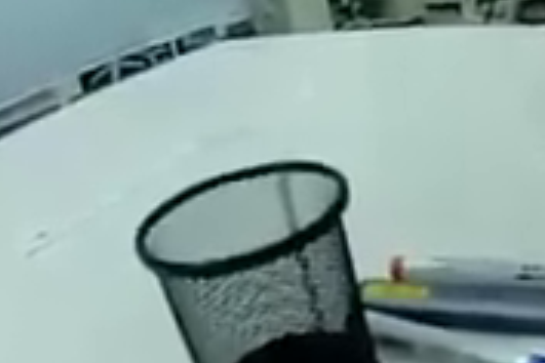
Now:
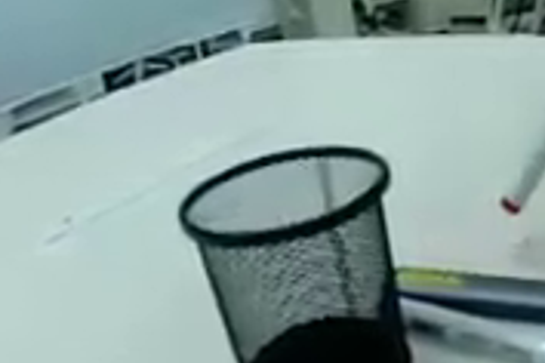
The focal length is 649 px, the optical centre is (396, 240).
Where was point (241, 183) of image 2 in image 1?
[200, 205]
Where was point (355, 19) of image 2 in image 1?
[330, 10]
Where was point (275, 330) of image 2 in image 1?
[242, 351]
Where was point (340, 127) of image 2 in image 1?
[312, 128]
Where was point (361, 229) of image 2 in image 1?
[323, 250]
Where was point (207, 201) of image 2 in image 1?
[165, 228]
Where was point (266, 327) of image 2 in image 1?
[231, 350]
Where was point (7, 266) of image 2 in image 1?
out of view
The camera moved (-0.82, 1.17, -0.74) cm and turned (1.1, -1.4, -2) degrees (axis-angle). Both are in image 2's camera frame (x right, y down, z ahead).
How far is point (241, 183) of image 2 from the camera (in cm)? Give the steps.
In image 1: (200, 205)
Lens distortion: too large to triangulate
Depth: about 29.4 cm
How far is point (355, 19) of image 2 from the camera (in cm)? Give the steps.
In image 1: (330, 10)
Lens distortion: too large to triangulate
Depth: about 459.6 cm
